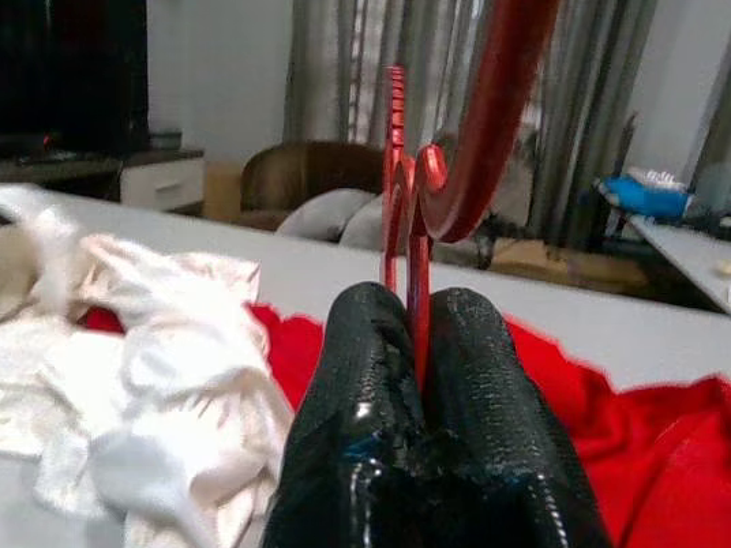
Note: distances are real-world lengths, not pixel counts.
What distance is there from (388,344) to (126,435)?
29.4 cm

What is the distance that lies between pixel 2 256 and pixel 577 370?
46.7cm

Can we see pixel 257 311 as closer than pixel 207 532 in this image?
No

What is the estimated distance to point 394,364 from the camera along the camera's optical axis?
2.73 inches

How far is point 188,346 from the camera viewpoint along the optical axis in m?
0.409

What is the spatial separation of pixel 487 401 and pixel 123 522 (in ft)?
1.064

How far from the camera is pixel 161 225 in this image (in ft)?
3.070

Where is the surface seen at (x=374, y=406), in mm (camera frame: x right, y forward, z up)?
(1, 62, -15)

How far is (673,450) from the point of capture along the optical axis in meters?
0.290

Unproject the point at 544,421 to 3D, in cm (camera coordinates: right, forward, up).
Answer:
(2.1, 6.4, -1.7)

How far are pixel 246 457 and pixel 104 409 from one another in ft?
0.417

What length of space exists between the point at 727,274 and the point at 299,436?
1192 millimetres

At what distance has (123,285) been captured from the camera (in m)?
0.468

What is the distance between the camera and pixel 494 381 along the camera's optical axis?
0.223ft

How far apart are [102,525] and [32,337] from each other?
206 millimetres

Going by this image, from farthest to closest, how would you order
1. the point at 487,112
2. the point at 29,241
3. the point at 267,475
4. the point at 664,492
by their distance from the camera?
the point at 29,241, the point at 267,475, the point at 664,492, the point at 487,112

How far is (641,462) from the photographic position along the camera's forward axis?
0.280m

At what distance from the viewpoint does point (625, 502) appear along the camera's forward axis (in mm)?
259

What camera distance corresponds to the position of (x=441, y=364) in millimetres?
74

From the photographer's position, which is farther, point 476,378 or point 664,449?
point 664,449

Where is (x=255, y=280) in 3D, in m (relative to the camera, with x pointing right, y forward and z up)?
(-0.138, 0.693, -0.007)

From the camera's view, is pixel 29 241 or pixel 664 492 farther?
pixel 29 241

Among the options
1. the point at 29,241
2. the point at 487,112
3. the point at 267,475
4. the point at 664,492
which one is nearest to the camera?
the point at 487,112
